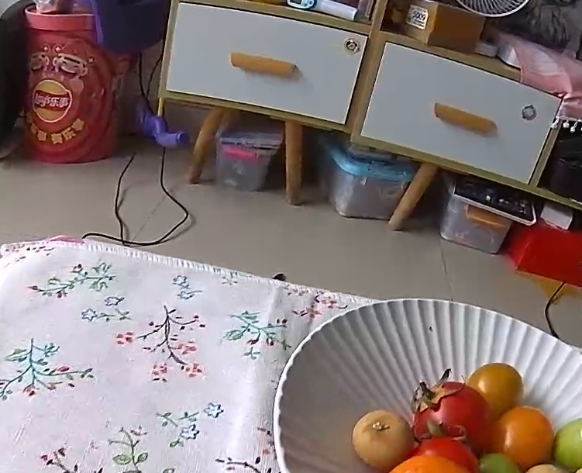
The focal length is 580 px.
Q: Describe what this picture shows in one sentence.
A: A white ribbed bowl of colourful tomatoes and other round produce sits on a floral tablecloth, with a white-drawered wooden cabinet, plastic storage boxes and a red tub on the tiled floor behind.
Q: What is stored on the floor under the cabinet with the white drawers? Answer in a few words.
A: Plastic storage boxes
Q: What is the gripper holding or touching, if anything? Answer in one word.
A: Nothing
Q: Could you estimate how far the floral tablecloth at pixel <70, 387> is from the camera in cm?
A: 26.1 cm
